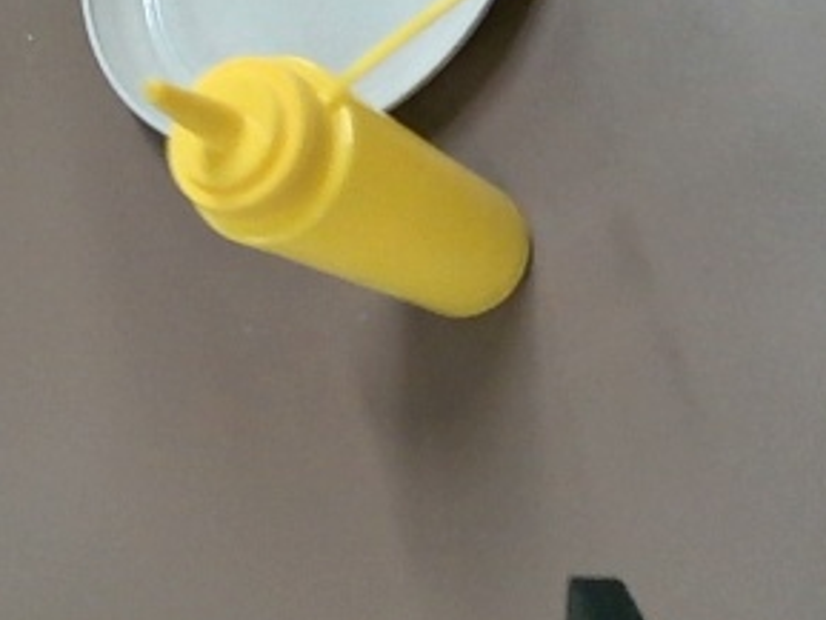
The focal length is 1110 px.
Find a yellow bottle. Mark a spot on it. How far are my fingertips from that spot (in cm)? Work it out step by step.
Where the fingertips would meet: at (251, 601), depth ≈ 16.4 cm
Yellow bottle: at (301, 172), depth ≈ 24.4 cm
Forward = object depth - fingertip depth = 24.4 - 16.4 = 8.0 cm
Right of the fingertips ≈ 0.6 cm
Down from the fingertips ≈ -6.5 cm
Distance = √(forward² + right² + down²) = √(8.0² + 0.6² + (-6.5)²) = 10.3 cm
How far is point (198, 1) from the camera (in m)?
0.453
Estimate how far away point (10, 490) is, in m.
0.445
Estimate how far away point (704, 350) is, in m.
0.333
